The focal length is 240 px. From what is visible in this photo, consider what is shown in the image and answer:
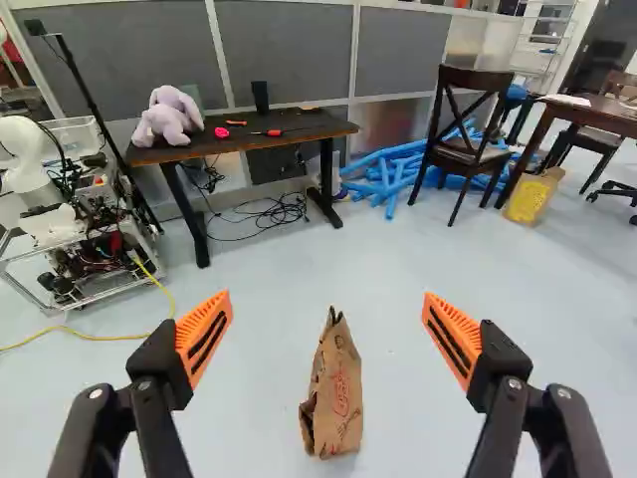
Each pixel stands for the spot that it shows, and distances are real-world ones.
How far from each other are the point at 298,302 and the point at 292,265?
0.271 m

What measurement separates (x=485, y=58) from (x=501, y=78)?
4.635 feet

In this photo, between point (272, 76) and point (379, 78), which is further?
point (379, 78)

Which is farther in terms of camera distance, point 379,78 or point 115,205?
point 379,78

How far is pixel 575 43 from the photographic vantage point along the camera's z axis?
466.6cm

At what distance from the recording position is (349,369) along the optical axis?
83.0cm

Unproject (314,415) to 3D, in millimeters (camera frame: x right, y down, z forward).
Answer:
(-34, 404, 572)

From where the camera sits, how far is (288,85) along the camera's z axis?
5.001 feet

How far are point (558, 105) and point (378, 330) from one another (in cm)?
143.5

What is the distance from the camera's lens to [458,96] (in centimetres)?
198.4

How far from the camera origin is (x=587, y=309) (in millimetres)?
1178

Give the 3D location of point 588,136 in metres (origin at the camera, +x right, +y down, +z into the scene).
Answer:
(2.277, -0.982, 1.973)

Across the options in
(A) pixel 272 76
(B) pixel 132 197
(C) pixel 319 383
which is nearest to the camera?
(C) pixel 319 383

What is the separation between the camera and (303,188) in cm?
205.0

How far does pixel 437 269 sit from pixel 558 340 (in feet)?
1.996

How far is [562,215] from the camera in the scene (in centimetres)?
184.2

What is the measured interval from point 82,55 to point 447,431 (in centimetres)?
226.1

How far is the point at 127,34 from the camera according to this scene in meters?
1.106

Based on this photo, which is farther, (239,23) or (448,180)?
(448,180)

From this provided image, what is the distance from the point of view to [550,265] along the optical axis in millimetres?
1413

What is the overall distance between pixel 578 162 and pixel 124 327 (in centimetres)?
448.8

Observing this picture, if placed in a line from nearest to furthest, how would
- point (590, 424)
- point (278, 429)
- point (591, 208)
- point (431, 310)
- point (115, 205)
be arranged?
point (590, 424), point (431, 310), point (278, 429), point (115, 205), point (591, 208)

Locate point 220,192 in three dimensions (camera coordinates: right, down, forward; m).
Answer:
(-0.801, -0.422, 1.766)
